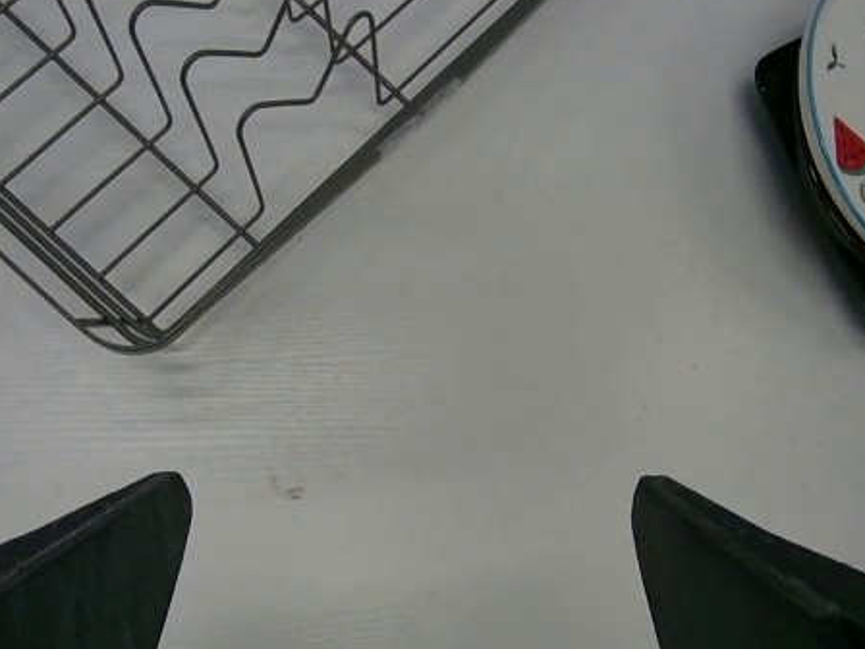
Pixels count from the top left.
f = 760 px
Sideways adjustment for the rack seen at (x=134, y=111) in metres? A rough figure will do.
left by 0.14

What distance along the pointing axis separates the jaws from the rack seen at (x=134, y=111) in metres? A rough figure will do.
0.26

